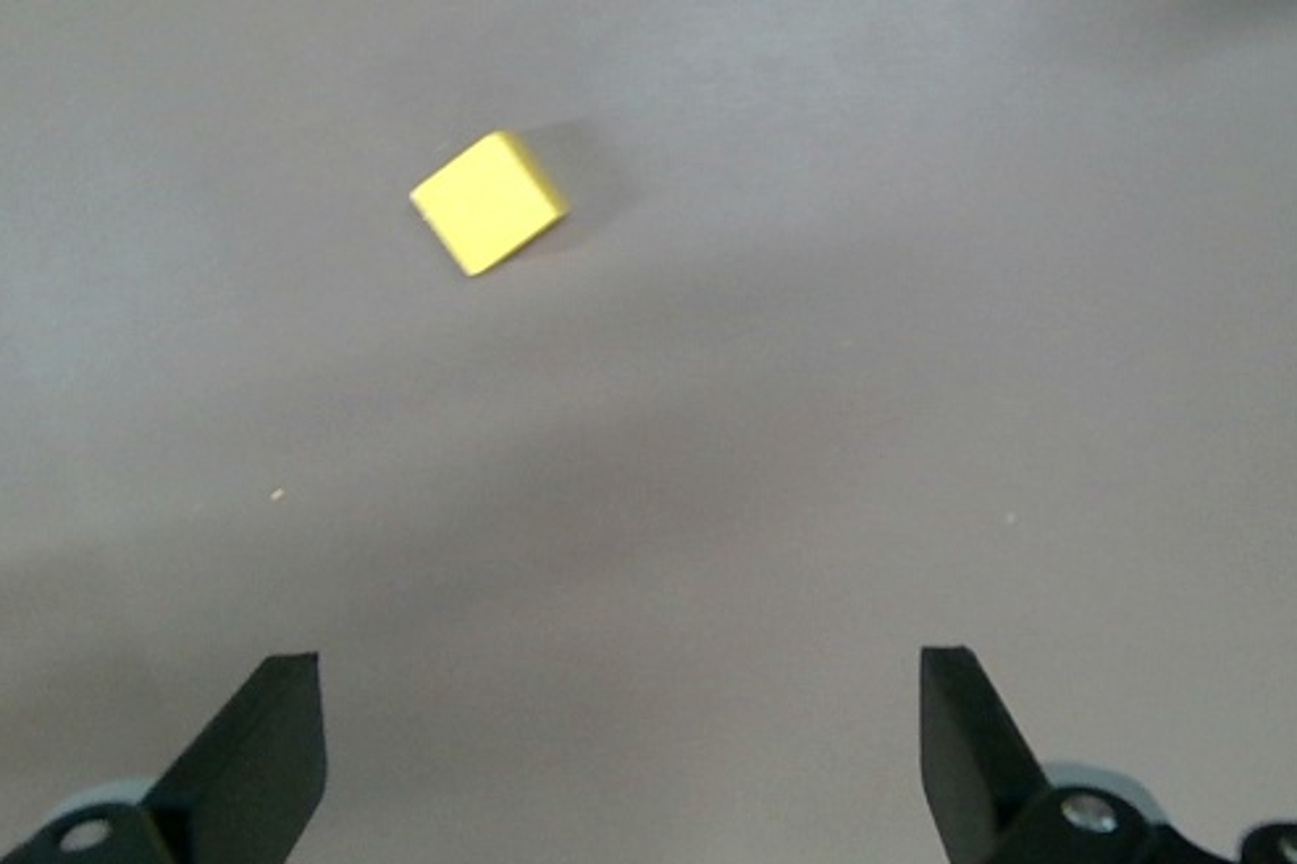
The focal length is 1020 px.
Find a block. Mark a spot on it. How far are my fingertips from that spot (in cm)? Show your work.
Where the fingertips would meet: at (622, 668), depth ≈ 16.4 cm
Block: at (487, 200), depth ≈ 47.0 cm
Ahead = object depth - fingertip depth = 47.0 - 16.4 = 30.6 cm
Right of the fingertips ≈ -8.3 cm
Down from the fingertips ≈ -10.5 cm
Straight-line distance = sqrt(ahead^2 + right^2 + down^2) = sqrt(30.6^2 + (-8.3)^2 + (-10.5)^2) = 33.4 cm
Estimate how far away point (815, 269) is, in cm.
51.9
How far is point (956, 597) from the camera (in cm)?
54.4
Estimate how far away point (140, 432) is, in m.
0.54
